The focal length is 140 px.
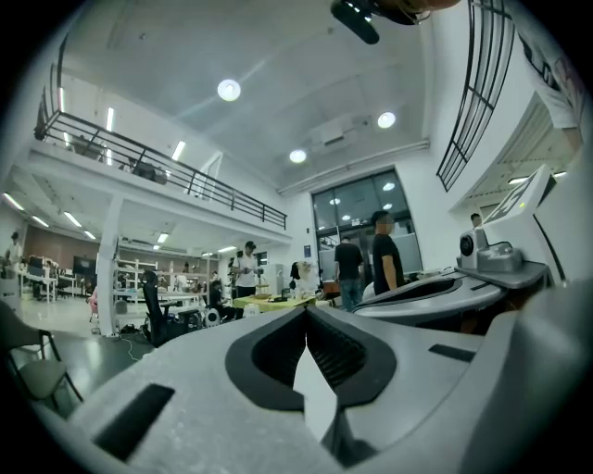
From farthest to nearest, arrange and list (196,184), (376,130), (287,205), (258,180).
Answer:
(287,205) > (258,180) > (376,130) > (196,184)

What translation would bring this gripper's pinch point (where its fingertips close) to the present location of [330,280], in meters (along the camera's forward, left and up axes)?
(4.857, -1.077, -1.585)

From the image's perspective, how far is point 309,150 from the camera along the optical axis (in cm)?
478.8

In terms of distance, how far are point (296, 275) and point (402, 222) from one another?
14.068ft

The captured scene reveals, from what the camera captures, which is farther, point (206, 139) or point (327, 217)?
point (327, 217)

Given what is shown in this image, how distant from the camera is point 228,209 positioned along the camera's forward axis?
11.686ft

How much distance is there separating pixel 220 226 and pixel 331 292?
387.1 cm

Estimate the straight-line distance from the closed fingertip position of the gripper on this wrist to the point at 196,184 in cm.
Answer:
419.7

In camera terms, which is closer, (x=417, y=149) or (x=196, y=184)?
(x=196, y=184)

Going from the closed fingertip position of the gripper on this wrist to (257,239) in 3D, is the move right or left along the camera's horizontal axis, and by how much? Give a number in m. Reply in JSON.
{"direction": "left", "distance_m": 1.619}

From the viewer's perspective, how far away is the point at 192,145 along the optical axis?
3952 millimetres

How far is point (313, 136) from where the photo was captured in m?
4.265

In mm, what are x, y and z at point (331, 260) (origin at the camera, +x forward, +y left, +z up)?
(5237, -1162, -955)

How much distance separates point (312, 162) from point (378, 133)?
270.7 centimetres

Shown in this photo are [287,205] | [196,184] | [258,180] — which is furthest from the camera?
[287,205]

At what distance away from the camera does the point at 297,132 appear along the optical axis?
4126 mm

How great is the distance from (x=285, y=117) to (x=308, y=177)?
2.797m

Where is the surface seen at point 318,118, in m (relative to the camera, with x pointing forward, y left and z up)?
(3.647, -0.550, 3.737)

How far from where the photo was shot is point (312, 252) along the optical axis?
5.386 meters

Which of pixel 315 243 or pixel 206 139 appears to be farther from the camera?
pixel 315 243

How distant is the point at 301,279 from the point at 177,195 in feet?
14.909

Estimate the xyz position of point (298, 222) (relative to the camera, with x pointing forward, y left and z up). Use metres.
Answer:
(5.970, 0.086, 0.563)

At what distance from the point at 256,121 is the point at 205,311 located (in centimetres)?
541.1

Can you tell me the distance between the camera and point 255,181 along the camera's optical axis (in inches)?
206.35

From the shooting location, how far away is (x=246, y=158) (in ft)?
15.540

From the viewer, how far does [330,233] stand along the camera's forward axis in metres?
5.461

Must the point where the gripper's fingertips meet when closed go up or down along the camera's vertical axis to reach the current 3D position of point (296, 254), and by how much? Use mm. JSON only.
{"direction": "down", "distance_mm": 705}
